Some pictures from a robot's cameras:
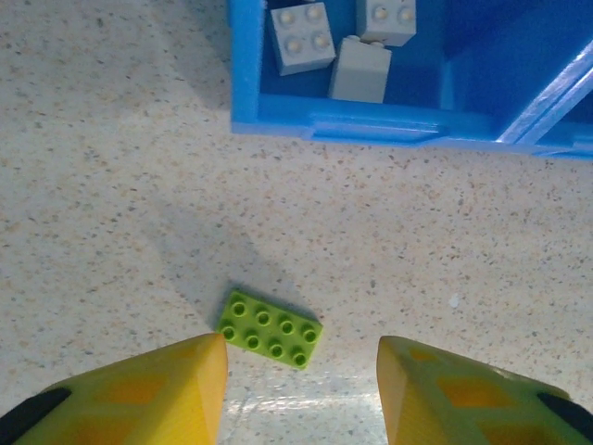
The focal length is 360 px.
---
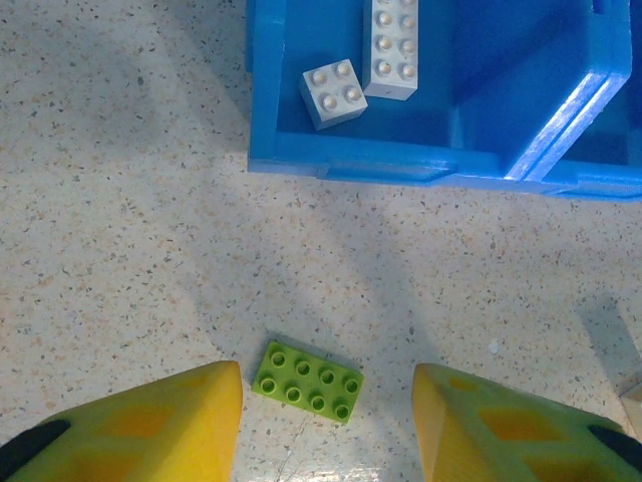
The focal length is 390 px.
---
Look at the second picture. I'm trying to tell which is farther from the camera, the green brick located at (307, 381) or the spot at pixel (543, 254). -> The spot at pixel (543, 254).
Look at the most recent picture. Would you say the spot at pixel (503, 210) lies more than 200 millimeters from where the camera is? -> Yes.
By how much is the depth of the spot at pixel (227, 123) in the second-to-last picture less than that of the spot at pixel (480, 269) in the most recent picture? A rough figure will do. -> 50 millimeters.
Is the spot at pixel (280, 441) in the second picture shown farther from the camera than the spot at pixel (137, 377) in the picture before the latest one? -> Yes.
